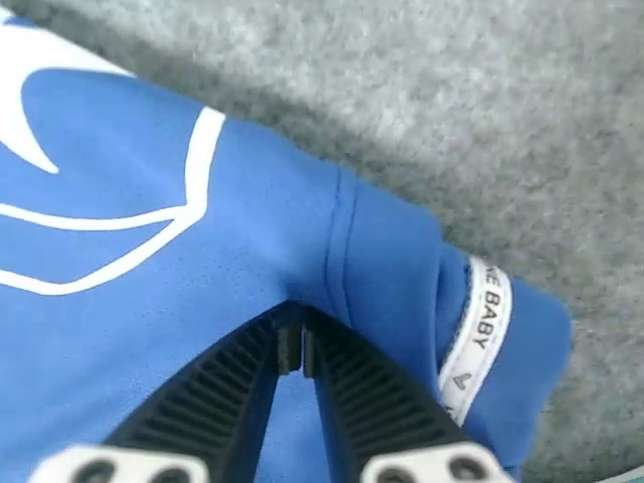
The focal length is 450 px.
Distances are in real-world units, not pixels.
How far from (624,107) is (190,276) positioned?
0.113 meters

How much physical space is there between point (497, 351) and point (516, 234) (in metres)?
0.033

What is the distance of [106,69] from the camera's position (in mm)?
92

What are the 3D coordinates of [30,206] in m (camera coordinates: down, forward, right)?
(-0.008, 0.106, -0.070)

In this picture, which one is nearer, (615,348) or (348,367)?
(348,367)

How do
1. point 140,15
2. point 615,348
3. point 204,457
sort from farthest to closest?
point 615,348 > point 140,15 > point 204,457

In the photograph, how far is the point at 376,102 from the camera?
108mm

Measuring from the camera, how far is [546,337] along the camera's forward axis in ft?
0.355

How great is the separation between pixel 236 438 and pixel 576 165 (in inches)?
3.95

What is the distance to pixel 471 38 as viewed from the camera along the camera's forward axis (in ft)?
0.336

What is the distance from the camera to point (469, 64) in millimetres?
105

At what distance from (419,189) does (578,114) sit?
41 mm

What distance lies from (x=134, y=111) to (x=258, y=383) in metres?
0.063

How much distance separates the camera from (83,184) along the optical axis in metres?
0.103

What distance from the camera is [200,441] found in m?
0.082

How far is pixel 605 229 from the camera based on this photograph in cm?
12.0

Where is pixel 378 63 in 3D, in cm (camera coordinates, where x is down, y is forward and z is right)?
(-4.1, 10.4, 1.1)

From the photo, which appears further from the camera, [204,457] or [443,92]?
[443,92]

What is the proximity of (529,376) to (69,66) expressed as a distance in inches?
4.84

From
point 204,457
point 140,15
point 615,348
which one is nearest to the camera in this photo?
point 204,457

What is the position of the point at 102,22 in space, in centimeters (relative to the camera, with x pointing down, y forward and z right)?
(-4.9, 10.0, -5.1)

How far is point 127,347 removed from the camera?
0.403ft

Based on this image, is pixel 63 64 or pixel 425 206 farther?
pixel 425 206
